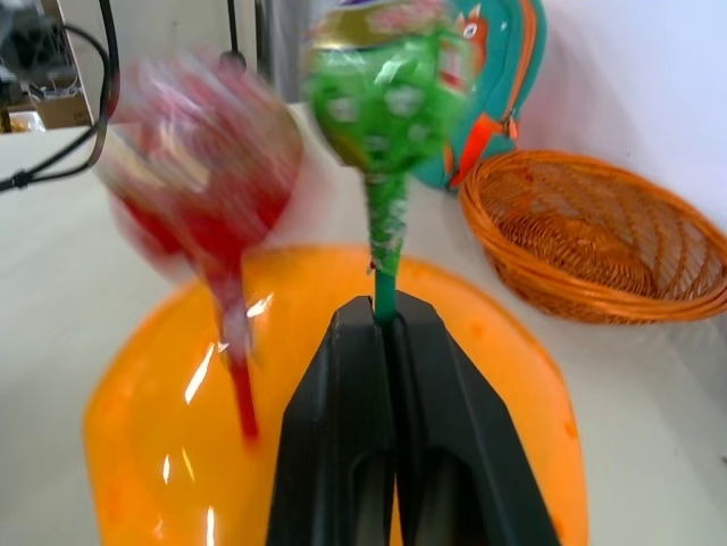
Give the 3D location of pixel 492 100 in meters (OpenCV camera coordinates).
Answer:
(0.160, -0.196, 0.514)

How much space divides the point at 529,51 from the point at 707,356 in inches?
14.14

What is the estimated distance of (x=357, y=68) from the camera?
76mm

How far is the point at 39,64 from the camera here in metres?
0.237

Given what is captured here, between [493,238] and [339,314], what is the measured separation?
34.8cm

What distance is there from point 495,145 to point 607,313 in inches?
9.55

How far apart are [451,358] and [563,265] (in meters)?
0.442

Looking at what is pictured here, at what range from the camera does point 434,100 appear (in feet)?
0.252

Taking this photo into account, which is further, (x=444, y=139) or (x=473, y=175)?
(x=473, y=175)

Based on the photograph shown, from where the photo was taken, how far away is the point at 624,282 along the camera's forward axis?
45.0cm

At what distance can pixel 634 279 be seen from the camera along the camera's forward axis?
17.85 inches

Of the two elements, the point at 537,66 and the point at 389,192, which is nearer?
the point at 389,192

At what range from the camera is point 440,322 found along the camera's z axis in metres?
0.079

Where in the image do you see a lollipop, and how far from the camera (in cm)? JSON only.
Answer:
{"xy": [382, 96], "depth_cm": 7.6}

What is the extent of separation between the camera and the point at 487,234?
0.409m

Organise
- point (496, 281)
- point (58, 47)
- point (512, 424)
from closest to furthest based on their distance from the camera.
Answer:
1. point (512, 424)
2. point (58, 47)
3. point (496, 281)

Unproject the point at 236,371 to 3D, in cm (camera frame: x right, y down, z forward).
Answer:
(-3.7, 3.2, 14.0)

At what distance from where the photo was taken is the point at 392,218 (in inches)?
3.15
